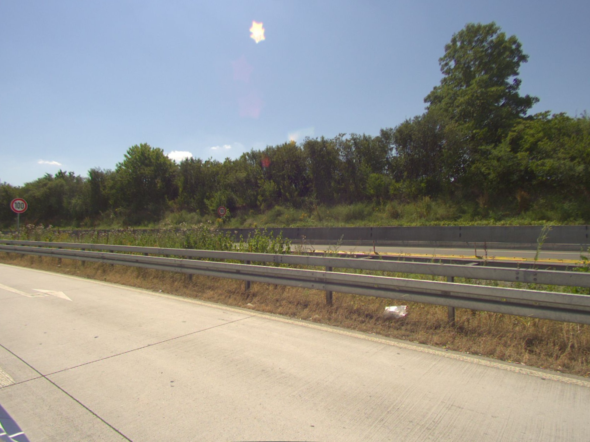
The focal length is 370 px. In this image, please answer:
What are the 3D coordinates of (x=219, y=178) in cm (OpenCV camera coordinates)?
(-704, -387, 3388)

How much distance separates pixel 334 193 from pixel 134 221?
22741 mm

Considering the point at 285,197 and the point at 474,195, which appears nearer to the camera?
the point at 474,195

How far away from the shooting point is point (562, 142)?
65.1 ft

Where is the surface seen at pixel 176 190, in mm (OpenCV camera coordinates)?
(-13540, -3333, 41292)

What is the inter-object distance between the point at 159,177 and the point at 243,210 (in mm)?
14002

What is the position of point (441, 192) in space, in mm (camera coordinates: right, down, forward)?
(8792, -1673, 22555)

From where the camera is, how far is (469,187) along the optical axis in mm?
21921

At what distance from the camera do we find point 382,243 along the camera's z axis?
2126cm

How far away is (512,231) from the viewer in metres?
17.9

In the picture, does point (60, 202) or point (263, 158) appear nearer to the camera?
point (263, 158)

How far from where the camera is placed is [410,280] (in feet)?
21.2

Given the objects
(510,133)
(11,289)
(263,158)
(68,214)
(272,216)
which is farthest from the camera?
(68,214)

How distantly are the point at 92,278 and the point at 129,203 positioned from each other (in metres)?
37.2

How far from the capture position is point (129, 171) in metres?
42.3

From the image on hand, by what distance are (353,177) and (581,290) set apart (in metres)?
21.3

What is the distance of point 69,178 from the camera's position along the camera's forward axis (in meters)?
47.6

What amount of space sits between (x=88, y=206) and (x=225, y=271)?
150 feet

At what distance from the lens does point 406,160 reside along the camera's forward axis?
87.1 ft

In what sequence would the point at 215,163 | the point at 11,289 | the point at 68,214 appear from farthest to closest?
the point at 68,214, the point at 215,163, the point at 11,289

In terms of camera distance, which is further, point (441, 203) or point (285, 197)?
point (285, 197)

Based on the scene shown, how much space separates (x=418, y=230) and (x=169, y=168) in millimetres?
29644

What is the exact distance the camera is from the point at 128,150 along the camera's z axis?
41.4 meters
